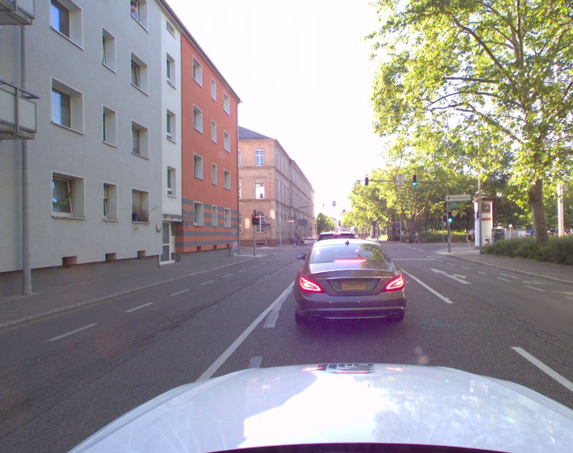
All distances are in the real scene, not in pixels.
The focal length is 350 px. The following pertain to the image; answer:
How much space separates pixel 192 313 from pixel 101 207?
25.2ft

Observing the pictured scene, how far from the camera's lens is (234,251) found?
27.0 metres

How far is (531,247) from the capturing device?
15.0m

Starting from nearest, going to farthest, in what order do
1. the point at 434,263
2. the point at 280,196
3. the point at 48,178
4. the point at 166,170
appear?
the point at 48,178, the point at 434,263, the point at 166,170, the point at 280,196

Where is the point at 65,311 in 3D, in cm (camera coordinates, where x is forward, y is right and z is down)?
(861, -479, 188)

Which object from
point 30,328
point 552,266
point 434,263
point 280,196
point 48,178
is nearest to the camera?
point 30,328

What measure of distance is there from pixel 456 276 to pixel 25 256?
12714 mm

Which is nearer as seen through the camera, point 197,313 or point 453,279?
point 197,313

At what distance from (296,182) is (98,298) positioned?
180 ft

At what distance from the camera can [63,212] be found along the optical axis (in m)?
12.6

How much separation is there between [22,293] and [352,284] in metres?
9.63

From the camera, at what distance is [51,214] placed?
1134 cm

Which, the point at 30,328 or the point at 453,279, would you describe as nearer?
the point at 30,328

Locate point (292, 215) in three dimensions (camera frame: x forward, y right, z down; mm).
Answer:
(57614, 1407, -1810)

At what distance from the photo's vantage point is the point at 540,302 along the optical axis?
669 cm

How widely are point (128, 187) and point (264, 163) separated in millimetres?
31829

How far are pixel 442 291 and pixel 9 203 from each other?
37.1ft

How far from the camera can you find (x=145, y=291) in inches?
444

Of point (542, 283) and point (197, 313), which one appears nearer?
point (197, 313)

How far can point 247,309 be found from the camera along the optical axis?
7.58m

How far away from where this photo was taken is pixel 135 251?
15.2 m

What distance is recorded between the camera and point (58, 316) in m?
8.10

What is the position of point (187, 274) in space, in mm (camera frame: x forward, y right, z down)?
(14900, -3827, 1922)
